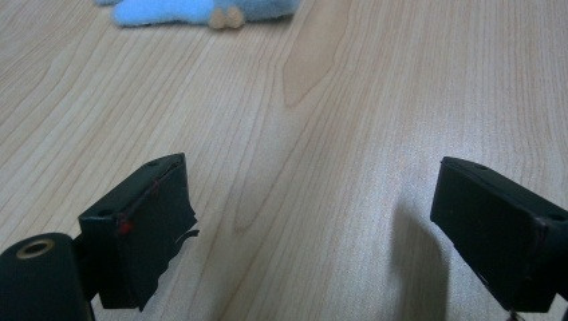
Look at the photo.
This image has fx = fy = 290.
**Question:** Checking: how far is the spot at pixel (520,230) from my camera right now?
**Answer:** roughly 61 millimeters

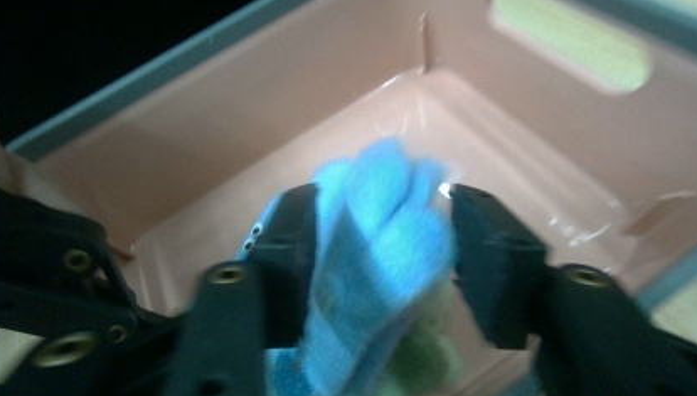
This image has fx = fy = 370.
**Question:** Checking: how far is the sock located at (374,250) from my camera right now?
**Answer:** roughly 89 millimeters

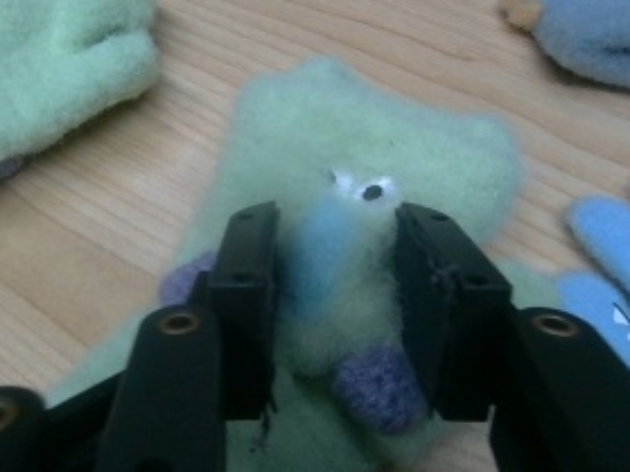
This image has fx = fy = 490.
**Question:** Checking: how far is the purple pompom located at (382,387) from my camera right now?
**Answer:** roughly 81 millimeters

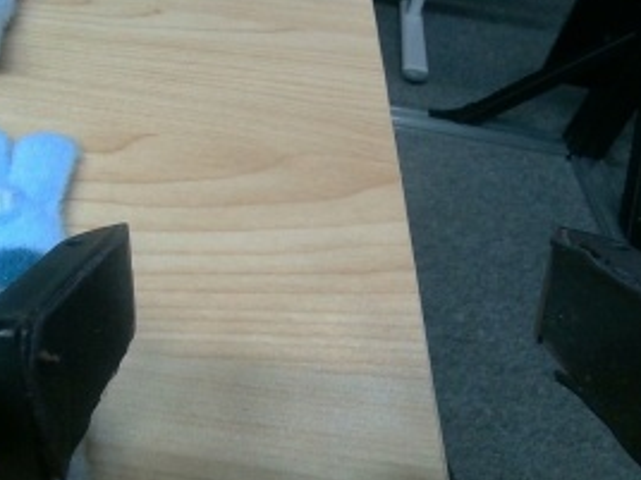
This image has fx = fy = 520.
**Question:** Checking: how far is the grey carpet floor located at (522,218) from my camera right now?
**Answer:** roughly 1128 millimeters

